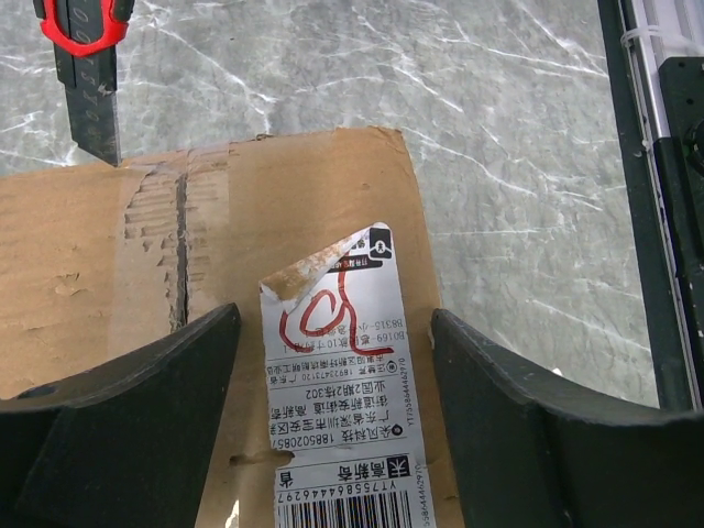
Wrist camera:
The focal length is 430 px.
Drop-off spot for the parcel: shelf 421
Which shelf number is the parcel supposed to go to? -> Shelf 421
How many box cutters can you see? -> There is one box cutter, at the top left.
Identify whichever of the torn white label @ (x=341, y=418) and pixel (x=392, y=65) lies farther from the camera. -> Pixel (x=392, y=65)
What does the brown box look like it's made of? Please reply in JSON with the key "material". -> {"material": "cardboard"}
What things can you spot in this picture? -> I can see a brown package with a shipping label, a cutter with a red part, two black gripper fingers, a grey marbled surface and some black equipment at the right edge.
